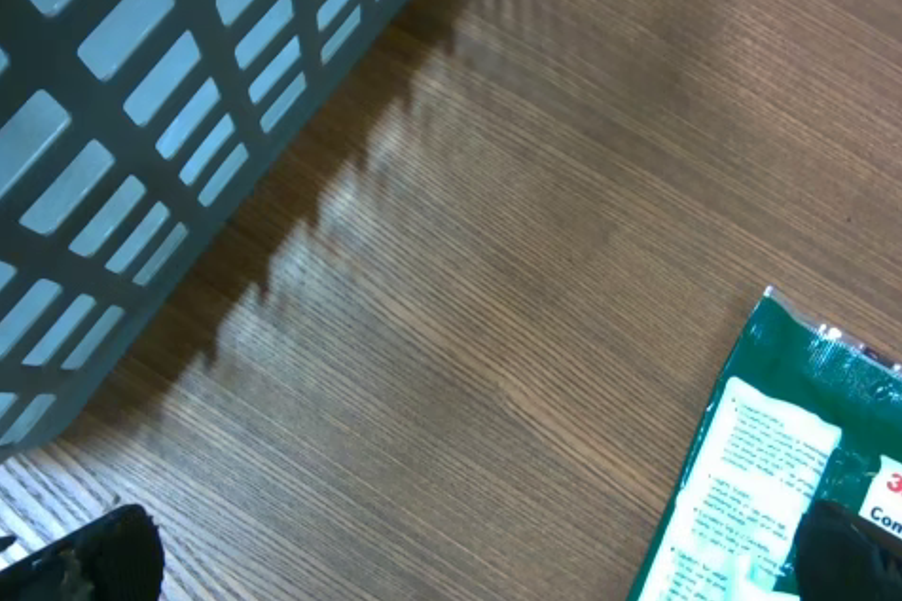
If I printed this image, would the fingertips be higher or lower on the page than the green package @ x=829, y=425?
lower
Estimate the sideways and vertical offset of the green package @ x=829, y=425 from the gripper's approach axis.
right 15.0 centimetres, down 8.5 centimetres
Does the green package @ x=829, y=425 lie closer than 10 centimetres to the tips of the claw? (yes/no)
no
